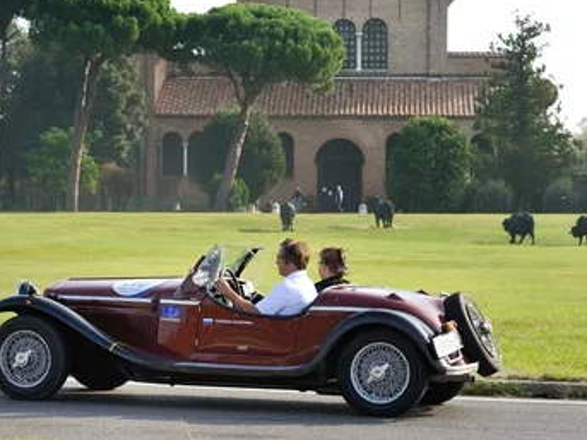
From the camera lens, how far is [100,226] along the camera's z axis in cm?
6043

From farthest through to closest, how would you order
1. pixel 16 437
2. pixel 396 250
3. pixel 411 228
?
pixel 411 228
pixel 396 250
pixel 16 437

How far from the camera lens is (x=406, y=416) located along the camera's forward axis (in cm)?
1220

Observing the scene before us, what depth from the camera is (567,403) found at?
13.3 metres

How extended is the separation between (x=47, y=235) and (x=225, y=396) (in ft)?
133

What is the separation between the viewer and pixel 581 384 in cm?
1375

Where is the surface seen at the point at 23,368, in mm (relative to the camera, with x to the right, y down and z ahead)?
(-2080, 1146, 12837)

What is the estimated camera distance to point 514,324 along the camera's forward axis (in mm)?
21151

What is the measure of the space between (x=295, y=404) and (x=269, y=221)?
54.3 metres

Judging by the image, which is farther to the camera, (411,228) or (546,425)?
(411,228)

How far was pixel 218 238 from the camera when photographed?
53920 mm

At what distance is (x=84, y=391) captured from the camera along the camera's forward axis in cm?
1368

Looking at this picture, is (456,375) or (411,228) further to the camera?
(411,228)

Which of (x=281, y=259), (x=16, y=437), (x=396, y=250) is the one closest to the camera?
(x=16, y=437)

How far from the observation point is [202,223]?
6477 cm

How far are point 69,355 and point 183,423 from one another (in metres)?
1.48

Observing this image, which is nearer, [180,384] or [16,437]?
[16,437]

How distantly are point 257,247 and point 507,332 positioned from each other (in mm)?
7208

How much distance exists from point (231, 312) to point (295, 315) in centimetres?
49

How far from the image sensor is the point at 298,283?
12472 millimetres

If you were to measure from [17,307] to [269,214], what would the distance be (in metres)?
64.4

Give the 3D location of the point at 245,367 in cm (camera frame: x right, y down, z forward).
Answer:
(-35, 109, 1237)

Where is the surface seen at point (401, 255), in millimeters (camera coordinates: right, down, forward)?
(2805, 935, 43542)
